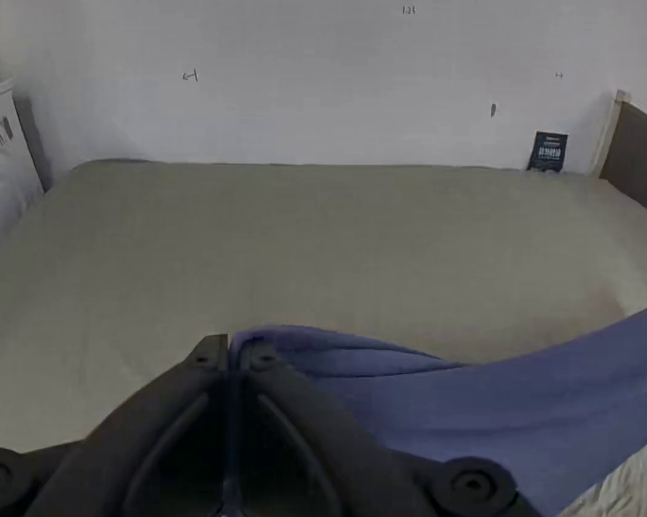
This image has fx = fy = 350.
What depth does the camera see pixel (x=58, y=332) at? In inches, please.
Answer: I'd say 18.8 inches.
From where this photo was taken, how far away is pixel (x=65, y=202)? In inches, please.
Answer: Maybe 29.5 inches.
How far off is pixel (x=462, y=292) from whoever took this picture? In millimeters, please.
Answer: Roughly 654 millimeters.
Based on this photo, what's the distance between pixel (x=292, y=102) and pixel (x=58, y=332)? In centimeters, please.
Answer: About 84.3 centimeters apart.
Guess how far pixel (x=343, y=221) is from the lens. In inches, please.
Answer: Roughly 31.5 inches from the viewpoint.
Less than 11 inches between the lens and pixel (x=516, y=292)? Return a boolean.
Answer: False
